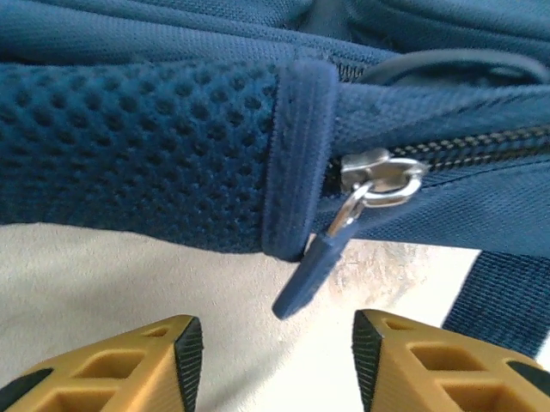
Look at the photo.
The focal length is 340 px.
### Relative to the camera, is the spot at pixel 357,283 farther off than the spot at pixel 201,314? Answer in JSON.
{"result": true}

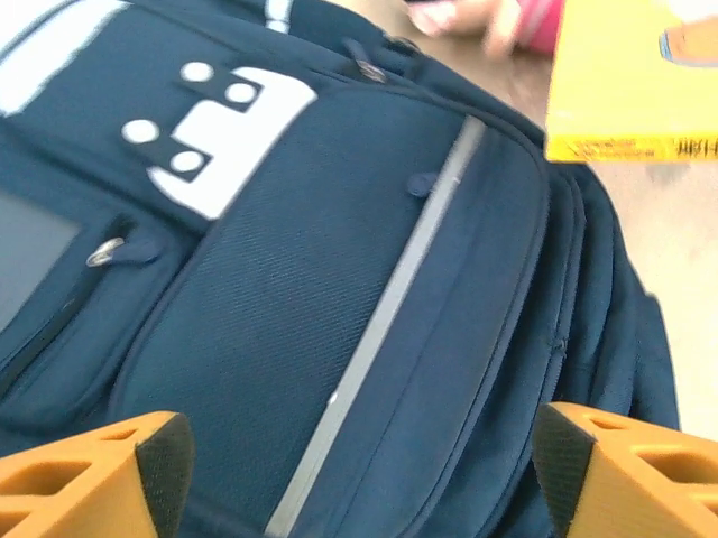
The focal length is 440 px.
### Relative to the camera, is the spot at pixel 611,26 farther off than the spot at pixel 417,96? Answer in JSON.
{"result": false}

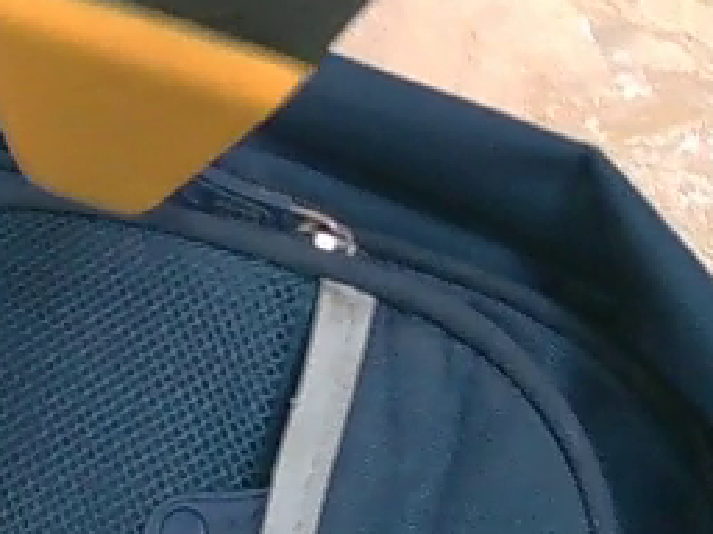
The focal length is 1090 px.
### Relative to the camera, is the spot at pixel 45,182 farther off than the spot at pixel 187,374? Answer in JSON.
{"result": false}

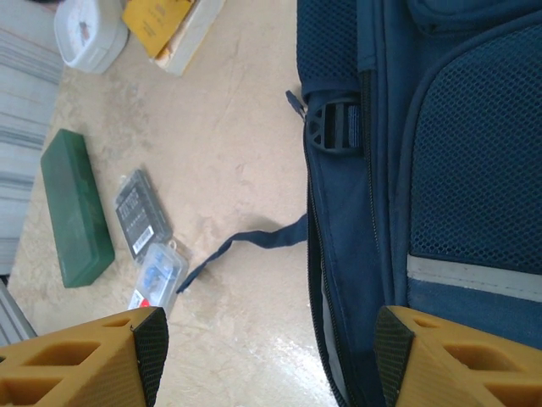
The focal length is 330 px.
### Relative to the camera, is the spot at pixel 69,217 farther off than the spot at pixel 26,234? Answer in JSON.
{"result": false}

